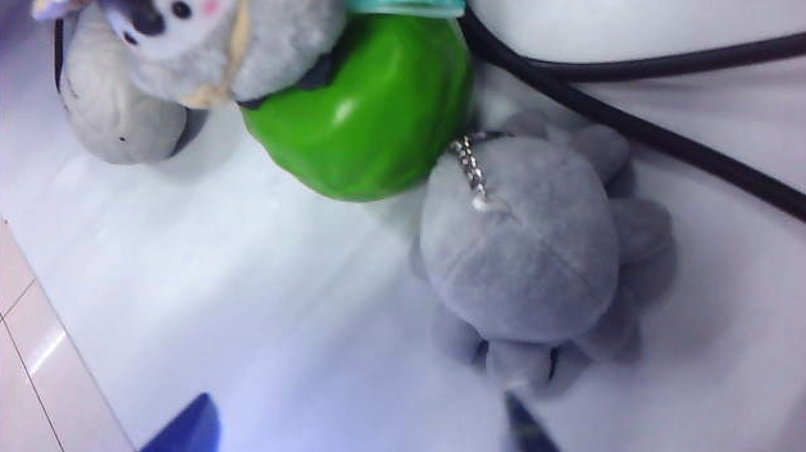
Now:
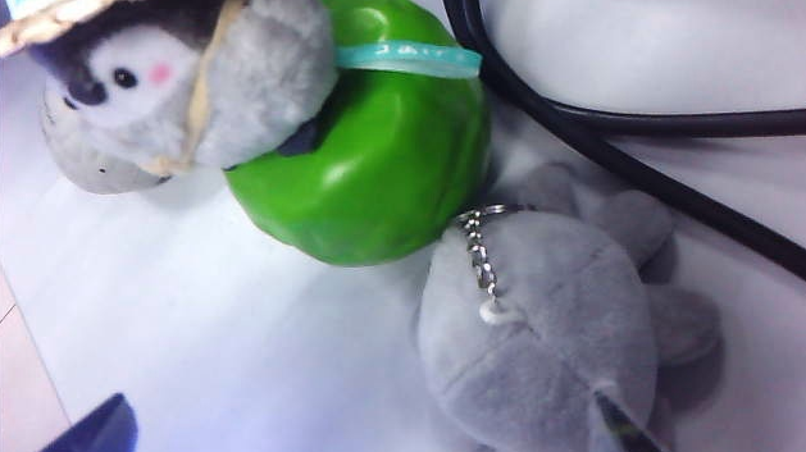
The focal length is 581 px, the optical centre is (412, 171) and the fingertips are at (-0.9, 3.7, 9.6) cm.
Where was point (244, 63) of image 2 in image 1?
out of view
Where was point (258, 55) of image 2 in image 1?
out of view
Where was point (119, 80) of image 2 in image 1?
[177, 11]
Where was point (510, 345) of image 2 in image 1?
[498, 231]
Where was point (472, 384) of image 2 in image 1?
[467, 265]
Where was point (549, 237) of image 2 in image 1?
[526, 150]
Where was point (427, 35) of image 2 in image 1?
out of view
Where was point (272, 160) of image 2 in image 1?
[293, 95]
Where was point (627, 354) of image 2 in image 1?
[593, 235]
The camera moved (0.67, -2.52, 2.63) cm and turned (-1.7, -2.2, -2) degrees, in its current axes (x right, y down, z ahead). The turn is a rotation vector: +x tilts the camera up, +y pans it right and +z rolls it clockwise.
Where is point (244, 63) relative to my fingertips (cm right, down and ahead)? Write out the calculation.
Match in image 1: out of view, so can't triangulate
Depth by eye ≈ 10.8 cm
Right of the camera = (x − centre x) × depth ÷ focal length = (244 − 412) × 10.8 ÷ 581 = -3.1 cm
Down from the camera = (y − centre y) × depth ÷ focal length = (63 − 171) × 10.8 ÷ 581 = -2.0 cm
From the fingertips = (right, down, depth) − fingertips = (-3.1, -2.0, 10.8) − (-0.9, 3.7, 9.6) = (-2.2, -5.7, 1.2) cm
Would the fingertips close on that exact spot? no
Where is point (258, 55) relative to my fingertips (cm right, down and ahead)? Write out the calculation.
Match in image 1: out of view, so can't triangulate
Depth by eye ≈ 10.9 cm
Right of the camera = (x − centre x) × depth ÷ focal length = (258 − 412) × 10.9 ÷ 581 = -2.9 cm
Down from the camera = (y − centre y) × depth ÷ focal length = (55 − 171) × 10.9 ÷ 581 = -2.2 cm
From the fingertips = (right, down, depth) − fingertips = (-2.9, -2.2, 10.9) − (-0.9, 3.7, 9.6) = (-2.0, -5.9, 1.3) cm
Would the fingertips close on that exact spot? no
